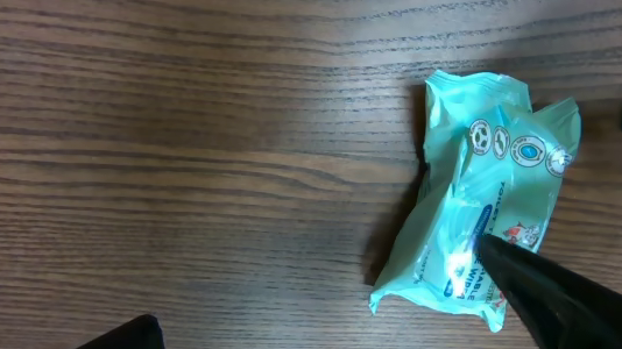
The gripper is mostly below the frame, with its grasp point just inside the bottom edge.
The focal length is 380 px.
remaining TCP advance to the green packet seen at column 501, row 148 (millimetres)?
84 mm.
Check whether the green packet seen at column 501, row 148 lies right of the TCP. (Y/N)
Y.
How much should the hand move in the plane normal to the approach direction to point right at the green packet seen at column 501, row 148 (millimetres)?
Right 63 mm and up 23 mm.
